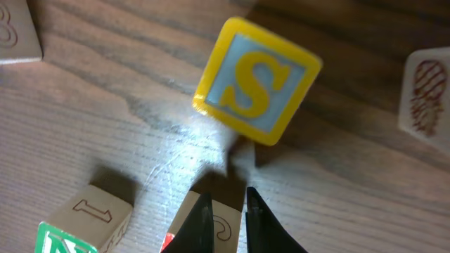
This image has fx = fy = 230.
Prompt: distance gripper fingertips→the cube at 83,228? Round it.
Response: 0.07 metres.

